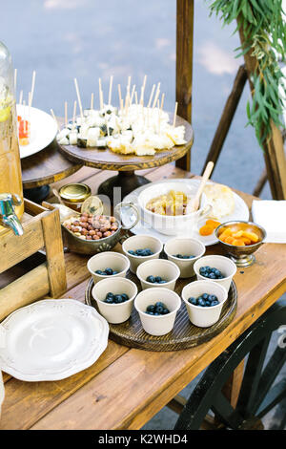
### Along its longest axis, how long is the bowl of hazelnuts at <99, 229>?
0.17 m.

### Need the brass bowl at <102, 242>'s length.
0.17 m.

### Figure out the length of the wooden cake stand at <127, 162>.
0.28 m.

